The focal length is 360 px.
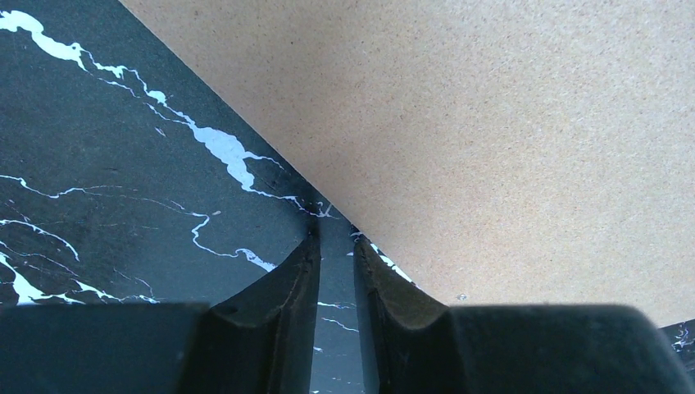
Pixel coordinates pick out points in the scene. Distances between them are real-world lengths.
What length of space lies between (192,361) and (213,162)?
0.097 meters

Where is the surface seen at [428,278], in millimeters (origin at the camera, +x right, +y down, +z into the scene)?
(39, 35, 160)

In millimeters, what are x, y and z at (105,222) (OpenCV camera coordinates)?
(-91, 9, 135)

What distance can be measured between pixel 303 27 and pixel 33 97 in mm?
83

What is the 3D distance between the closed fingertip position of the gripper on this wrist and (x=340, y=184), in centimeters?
3.2

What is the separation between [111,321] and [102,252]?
0.137m

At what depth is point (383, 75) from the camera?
10.3 cm

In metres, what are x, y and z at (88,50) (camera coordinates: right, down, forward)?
(-0.070, -0.041, 0.097)

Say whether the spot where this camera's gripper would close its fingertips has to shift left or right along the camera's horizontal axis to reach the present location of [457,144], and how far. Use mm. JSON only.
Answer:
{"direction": "right", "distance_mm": 41}

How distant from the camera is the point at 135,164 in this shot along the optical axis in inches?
4.72

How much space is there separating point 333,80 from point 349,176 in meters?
0.034

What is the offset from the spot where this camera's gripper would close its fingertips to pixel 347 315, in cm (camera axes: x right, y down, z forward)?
(0.6, 4.2, 3.5)

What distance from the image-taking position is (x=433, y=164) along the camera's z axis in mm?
122

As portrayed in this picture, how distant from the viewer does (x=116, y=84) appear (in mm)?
103

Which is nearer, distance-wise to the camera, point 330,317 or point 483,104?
point 483,104

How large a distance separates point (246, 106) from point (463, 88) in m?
0.066

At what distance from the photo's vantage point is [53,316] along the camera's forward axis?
3.3cm

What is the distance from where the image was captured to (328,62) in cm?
10.1

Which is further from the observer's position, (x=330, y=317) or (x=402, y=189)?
(x=330, y=317)

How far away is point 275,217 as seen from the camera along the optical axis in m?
0.139

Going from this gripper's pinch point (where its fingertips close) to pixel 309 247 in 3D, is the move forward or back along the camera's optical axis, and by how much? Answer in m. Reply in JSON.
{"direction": "back", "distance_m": 0.022}

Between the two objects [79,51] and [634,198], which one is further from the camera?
[634,198]

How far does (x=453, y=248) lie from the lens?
14.7 centimetres

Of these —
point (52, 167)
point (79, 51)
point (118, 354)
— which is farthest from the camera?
point (52, 167)

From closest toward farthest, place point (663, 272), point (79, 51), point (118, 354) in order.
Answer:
point (118, 354)
point (79, 51)
point (663, 272)

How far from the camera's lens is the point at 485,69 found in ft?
0.332

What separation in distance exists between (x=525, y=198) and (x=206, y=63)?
11.7 cm
